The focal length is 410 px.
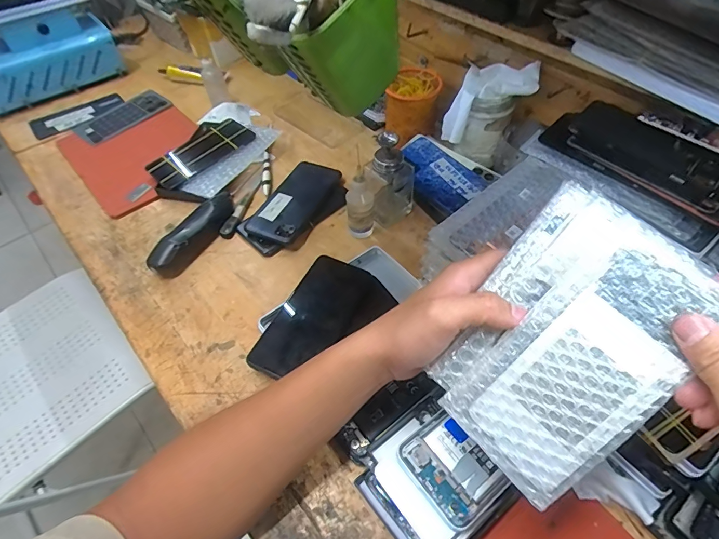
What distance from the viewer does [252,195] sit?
59.9 cm

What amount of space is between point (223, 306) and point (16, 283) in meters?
1.257

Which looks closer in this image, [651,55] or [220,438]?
[220,438]

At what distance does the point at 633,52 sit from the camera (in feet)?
1.201

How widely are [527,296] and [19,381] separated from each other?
850 mm

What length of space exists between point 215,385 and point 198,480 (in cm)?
12.8

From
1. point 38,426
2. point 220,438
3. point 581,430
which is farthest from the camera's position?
point 38,426

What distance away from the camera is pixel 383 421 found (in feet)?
1.231

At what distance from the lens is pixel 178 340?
1.508ft

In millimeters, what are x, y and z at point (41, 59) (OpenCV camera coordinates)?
(-508, -337, 669)

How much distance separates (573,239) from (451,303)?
0.305 feet

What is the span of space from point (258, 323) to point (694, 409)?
0.380m

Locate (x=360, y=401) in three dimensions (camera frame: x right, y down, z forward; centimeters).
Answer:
(0.2, 10.5, 32.7)

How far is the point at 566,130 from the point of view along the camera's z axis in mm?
466

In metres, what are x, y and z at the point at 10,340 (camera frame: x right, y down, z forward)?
(-0.636, 0.130, 0.762)

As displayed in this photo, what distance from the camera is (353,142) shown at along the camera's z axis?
2.196 ft

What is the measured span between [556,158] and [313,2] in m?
0.365

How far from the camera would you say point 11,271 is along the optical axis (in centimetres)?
133.4

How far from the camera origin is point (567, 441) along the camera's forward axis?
249 millimetres

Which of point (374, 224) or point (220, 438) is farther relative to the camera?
point (374, 224)

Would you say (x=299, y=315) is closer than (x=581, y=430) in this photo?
No

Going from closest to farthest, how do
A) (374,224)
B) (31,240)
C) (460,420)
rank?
(460,420) → (374,224) → (31,240)

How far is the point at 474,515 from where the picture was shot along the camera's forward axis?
1.019ft
